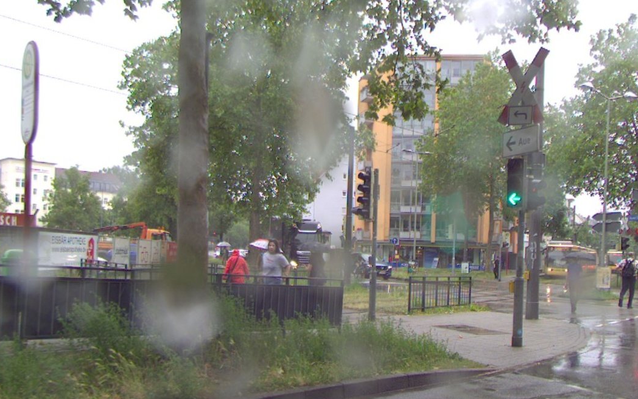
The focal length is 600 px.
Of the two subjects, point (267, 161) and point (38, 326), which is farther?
point (267, 161)

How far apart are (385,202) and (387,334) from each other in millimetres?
58977

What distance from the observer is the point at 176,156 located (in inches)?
269

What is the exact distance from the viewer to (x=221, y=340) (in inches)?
267

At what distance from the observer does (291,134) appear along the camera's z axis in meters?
27.0

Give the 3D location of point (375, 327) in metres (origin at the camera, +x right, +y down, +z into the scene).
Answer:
(0.89, 1.95, 9.36)

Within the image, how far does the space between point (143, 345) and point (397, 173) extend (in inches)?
2456

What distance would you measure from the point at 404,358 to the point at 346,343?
0.91m

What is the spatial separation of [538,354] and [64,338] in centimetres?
699

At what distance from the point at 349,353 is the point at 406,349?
1.06m

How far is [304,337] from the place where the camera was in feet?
25.7

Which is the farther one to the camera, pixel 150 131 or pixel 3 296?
pixel 150 131

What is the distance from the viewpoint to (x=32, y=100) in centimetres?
710

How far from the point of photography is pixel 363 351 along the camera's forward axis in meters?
7.68

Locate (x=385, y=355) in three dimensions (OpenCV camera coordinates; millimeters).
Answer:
(879, 1977, 7794)

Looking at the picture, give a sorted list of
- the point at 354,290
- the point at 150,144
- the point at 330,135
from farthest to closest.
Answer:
the point at 330,135, the point at 150,144, the point at 354,290

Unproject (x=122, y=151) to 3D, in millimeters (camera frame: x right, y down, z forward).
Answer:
(-9328, -2145, 28512)

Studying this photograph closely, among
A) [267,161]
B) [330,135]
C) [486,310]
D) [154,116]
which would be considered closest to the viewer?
[486,310]

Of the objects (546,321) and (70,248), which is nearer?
(546,321)

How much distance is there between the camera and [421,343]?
8487 millimetres

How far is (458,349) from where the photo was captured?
9.22m

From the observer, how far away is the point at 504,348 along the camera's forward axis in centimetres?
955

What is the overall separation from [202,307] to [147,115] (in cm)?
2109
